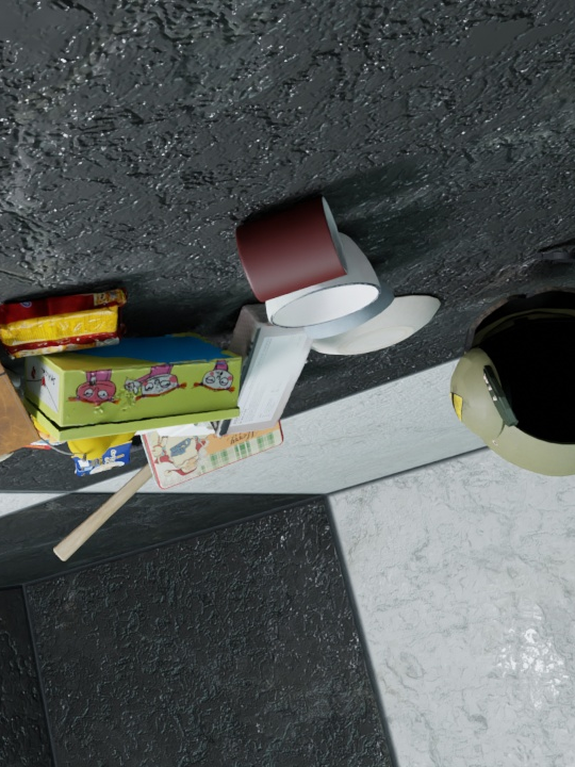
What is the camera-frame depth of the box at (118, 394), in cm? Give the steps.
Edge pixels: (23, 396), (242, 365)
Physical size across the view ≈ 24.7 cm
Apparent size = √((242 − 23)² + (396 − 365)²) = 221 px
Focal length ≈ 980 px
Distance = focal length × physical size / apparent size = 980 × 24.7 / 221 = 109.5 cm
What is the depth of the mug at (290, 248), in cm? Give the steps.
Edge pixels: (241, 264), (337, 232)
Physical size across the view ≈ 9.4 cm
Apparent size = √((337 − 241)² + (264 − 232)²) = 101 px
Distance = focal length × physical size / apparent size = 980 × 9.4 / 101 = 91.2 cm
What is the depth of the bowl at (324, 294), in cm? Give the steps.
Edge pixels: (272, 323), (357, 245)
Physical size across the view ≈ 11.7 cm
Apparent size = √((357 − 272)² + (323 − 245)²) = 115 px
Distance = focal length × physical size / apparent size = 980 × 11.7 / 115 = 99.7 cm
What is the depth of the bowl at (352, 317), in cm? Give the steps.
Edge pixels: (314, 338), (393, 291)
Physical size across the view ≈ 10.1 cm
Apparent size = √((393 − 314)² + (338 − 291)²) = 92 px
Distance = focal length × physical size / apparent size = 980 × 10.1 / 92 = 107.6 cm
